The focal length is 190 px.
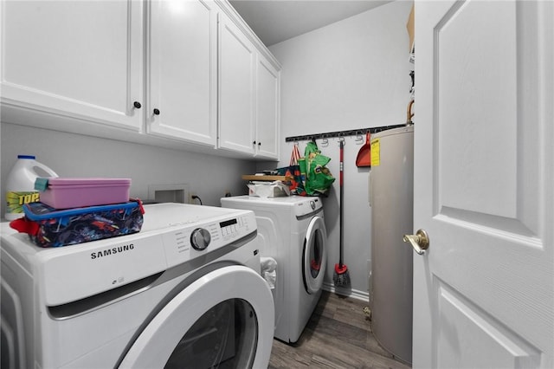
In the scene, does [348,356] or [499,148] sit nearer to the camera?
[499,148]

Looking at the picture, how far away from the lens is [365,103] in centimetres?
192

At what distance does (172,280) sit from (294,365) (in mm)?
1162

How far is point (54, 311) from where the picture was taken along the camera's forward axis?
36 cm

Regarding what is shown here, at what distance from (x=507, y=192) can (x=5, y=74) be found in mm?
1362

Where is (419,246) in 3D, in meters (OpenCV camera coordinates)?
(0.49, 0.21, 0.67)

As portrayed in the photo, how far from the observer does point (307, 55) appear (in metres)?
2.17

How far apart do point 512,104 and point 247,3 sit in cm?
214

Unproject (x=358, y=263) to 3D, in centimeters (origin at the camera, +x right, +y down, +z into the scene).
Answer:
(81, 78, 193)

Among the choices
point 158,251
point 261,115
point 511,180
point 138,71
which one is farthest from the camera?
point 261,115

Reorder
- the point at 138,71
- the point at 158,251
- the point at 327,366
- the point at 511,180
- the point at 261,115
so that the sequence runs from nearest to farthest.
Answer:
the point at 511,180 → the point at 158,251 → the point at 138,71 → the point at 327,366 → the point at 261,115

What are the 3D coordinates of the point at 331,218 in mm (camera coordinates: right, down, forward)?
(579, 360, 2053)

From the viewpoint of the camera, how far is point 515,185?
39 centimetres

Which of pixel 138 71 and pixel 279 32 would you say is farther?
pixel 279 32

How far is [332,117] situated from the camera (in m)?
2.06

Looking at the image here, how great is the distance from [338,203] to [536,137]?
1.71 metres

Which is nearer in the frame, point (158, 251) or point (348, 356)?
point (158, 251)

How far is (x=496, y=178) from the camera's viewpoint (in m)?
0.42

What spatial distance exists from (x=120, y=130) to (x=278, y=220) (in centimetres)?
101

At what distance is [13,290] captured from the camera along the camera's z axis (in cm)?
46

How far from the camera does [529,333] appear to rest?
13.7 inches

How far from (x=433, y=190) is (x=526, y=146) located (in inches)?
11.3

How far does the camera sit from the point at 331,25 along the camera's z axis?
80.7 inches
